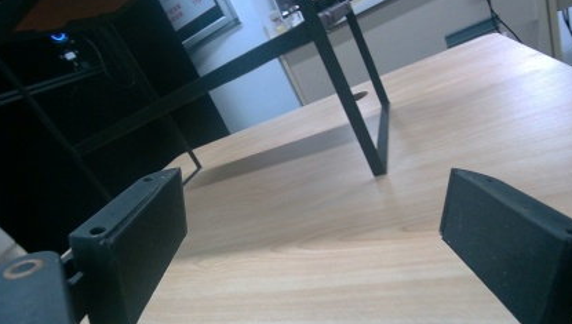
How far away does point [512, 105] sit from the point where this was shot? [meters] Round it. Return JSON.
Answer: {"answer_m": 0.29}
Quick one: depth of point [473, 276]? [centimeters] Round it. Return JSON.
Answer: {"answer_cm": 16}
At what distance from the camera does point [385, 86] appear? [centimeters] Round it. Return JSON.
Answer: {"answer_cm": 56}
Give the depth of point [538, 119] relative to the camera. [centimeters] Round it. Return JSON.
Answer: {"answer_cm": 25}
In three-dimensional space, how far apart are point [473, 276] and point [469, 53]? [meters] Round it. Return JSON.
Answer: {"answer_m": 0.48}
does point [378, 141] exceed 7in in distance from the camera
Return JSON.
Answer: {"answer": true}
